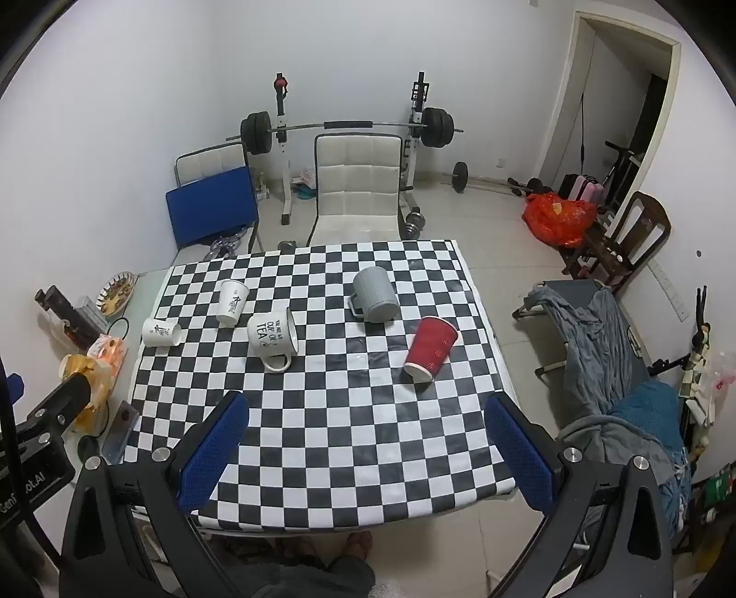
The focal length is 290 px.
Hey, quick question: would the red paper cup be narrow enough for the gripper if the fingers open to 40 mm?
Answer: no
Could you work out how the grey mug at (374, 301) must move to reach the red paper cup at (435, 337), in terms of the camera's left/right, up/down and forward/back? (Unit: millimetres)
Answer: 120 to the right; 71 down; 48 back
